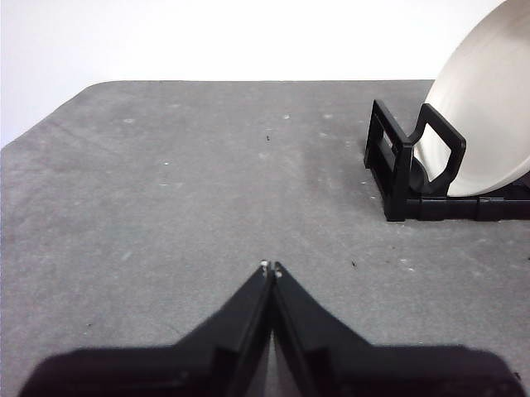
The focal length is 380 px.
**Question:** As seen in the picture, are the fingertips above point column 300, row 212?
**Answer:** No.

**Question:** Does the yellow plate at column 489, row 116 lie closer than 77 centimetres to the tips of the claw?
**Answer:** Yes.

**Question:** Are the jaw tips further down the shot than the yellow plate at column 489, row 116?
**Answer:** Yes.

